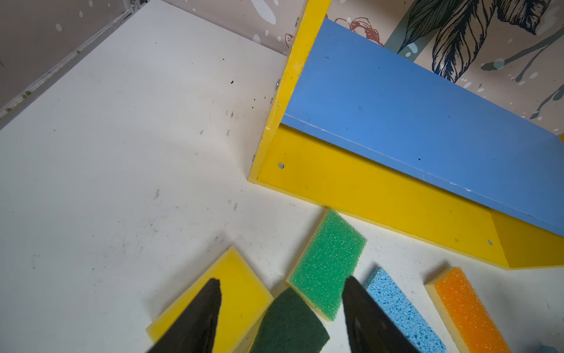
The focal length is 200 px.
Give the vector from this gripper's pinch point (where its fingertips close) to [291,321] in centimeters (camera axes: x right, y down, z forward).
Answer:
(1.2, 10.0, 12.0)

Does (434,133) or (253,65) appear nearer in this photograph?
(434,133)

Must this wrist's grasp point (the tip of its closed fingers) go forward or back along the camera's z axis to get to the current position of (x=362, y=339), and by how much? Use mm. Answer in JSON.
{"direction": "back", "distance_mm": 18}

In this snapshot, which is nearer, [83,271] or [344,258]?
[83,271]

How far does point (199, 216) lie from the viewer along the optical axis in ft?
0.838

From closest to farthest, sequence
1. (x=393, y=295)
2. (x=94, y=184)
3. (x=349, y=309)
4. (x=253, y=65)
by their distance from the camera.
(x=349, y=309) < (x=94, y=184) < (x=393, y=295) < (x=253, y=65)

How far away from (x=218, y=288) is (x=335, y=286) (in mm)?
202

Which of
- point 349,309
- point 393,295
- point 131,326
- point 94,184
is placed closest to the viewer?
point 349,309

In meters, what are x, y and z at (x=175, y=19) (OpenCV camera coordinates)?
(-0.216, -0.290, 0.404)

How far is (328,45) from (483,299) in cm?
45.6

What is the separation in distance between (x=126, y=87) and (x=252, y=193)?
24.7cm

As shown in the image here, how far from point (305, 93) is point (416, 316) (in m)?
0.311

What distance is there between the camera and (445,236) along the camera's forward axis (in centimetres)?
35.1

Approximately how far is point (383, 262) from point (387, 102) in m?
0.221

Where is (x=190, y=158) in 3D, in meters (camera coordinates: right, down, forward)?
(-0.130, -0.018, 0.285)

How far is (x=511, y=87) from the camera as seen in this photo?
480 millimetres

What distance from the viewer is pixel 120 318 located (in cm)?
19.3

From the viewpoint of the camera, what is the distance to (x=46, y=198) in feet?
0.712

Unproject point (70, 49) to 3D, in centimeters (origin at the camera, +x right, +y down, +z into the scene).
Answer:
(-37.5, -20.4, 35.2)

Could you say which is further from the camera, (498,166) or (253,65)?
(253,65)

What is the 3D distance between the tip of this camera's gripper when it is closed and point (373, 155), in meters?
0.154

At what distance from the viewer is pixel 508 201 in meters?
0.222

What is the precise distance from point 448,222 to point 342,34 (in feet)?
1.182

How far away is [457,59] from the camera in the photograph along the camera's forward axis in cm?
45.4

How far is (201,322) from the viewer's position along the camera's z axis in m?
0.072

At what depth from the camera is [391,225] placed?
0.327 meters

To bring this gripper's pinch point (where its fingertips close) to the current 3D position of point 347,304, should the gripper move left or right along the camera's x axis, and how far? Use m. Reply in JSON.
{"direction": "right", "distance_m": 0.031}
